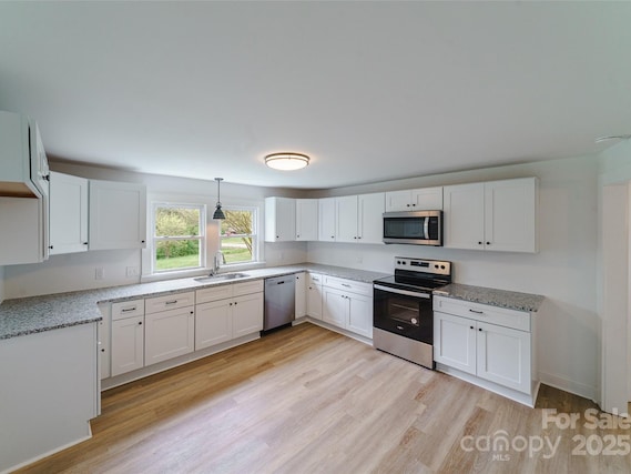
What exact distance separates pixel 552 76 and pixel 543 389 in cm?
302

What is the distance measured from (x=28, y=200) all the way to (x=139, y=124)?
92cm

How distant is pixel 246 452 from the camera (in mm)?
1884

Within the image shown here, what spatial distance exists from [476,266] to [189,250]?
381cm

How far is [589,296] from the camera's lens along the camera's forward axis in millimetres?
2673

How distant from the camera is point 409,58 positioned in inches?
43.6

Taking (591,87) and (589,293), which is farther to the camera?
(589,293)

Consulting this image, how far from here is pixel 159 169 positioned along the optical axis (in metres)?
3.01

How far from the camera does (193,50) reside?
3.34ft

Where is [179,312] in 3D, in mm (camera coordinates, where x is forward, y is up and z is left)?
(2969, -877, 1598)

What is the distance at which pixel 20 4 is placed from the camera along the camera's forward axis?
0.78 m

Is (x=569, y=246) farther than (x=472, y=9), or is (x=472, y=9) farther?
(x=569, y=246)

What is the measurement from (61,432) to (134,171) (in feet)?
8.57

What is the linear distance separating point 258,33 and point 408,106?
0.95 meters

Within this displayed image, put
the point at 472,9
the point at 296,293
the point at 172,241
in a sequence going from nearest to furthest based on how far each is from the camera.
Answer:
the point at 472,9
the point at 172,241
the point at 296,293

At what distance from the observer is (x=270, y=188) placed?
4.65 metres

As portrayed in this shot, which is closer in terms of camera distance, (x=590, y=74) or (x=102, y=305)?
(x=590, y=74)

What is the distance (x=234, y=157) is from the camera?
2.53 m

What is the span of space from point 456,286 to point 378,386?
149 centimetres

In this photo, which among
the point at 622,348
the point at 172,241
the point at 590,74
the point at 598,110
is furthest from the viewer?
the point at 172,241

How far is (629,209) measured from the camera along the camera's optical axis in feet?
7.97

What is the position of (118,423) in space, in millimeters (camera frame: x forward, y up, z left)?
(2104, -1556, 1657)

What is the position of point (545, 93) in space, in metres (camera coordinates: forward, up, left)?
(1.44, 0.74, -1.19)
